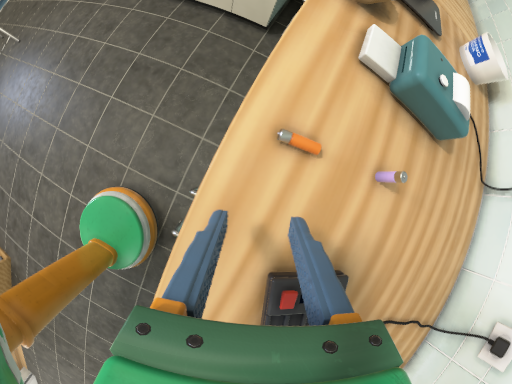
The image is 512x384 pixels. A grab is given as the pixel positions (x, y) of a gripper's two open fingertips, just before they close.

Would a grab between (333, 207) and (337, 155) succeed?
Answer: No

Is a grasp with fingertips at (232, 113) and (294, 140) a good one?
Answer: No

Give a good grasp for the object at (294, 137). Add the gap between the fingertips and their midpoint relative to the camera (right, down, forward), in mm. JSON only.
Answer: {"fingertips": [[293, 157], [301, 128]], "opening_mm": 35, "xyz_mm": [46, -55, 233]}

